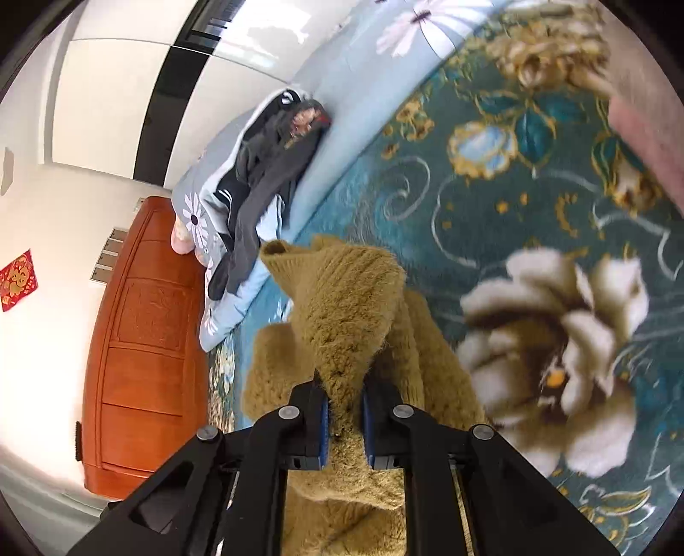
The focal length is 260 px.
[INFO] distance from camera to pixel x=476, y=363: 6.5 inches
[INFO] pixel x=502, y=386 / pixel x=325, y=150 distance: 15.5 inches
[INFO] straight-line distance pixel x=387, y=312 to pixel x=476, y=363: 4.1 inches
